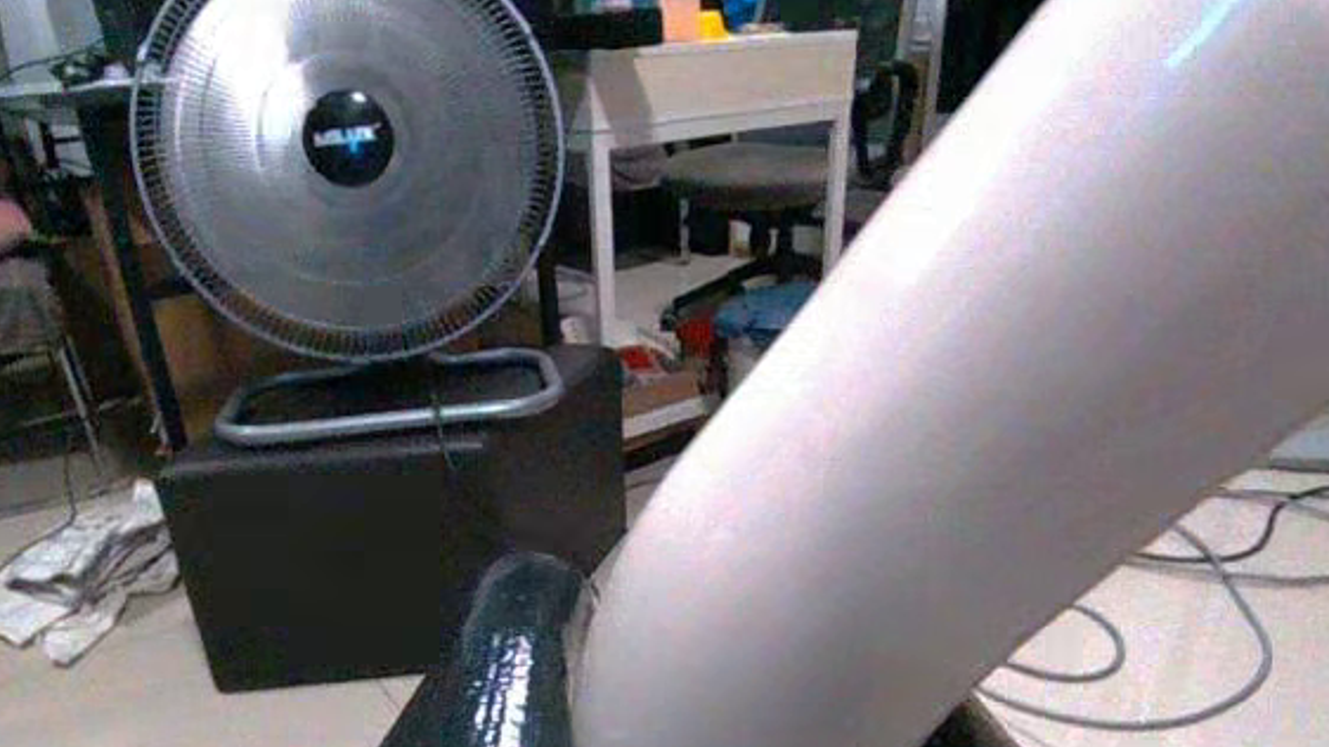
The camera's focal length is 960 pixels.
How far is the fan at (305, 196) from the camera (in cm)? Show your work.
Real span: about 40.5 cm
Edge pixels: (145, 196), (556, 196)
Apparent span = 556 - 145 = 411 px
Distance = focal length * real span / apparent span = 960 * 40.5 / 411 = 94.6 cm
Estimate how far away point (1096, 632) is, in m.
1.08
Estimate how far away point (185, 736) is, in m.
1.01
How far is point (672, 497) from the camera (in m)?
0.06
